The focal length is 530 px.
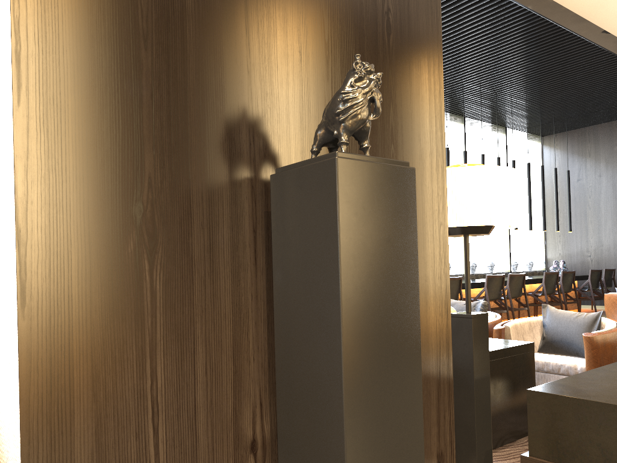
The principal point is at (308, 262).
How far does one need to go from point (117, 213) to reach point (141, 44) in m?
0.36

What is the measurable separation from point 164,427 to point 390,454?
485 mm

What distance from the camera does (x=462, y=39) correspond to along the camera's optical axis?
279 inches

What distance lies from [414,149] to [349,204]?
0.67 metres

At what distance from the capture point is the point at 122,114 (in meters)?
1.10

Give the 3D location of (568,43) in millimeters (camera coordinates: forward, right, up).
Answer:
(7211, 3515, 2973)

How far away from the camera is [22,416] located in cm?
97

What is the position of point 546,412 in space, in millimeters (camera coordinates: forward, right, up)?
(1873, 837, -525)

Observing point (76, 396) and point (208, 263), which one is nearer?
point (76, 396)

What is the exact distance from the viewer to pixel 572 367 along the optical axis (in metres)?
3.29

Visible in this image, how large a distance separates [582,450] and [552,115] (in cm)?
1048

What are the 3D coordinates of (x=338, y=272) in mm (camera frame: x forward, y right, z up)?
(1067, 61, -19)

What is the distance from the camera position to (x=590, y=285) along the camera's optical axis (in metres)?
9.63

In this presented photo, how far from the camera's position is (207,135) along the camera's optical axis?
122cm

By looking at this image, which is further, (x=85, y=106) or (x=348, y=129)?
(x=348, y=129)

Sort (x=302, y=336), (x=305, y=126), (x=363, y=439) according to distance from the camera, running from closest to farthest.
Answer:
(x=363, y=439), (x=302, y=336), (x=305, y=126)

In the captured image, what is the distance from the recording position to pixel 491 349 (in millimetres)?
2863

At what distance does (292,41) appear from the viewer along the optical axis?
4.50 feet

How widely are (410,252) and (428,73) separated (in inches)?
31.2

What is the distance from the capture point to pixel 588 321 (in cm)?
349

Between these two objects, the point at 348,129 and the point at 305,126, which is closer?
the point at 348,129

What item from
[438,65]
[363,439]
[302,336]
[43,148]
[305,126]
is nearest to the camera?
[43,148]

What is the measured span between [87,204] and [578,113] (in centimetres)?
1161
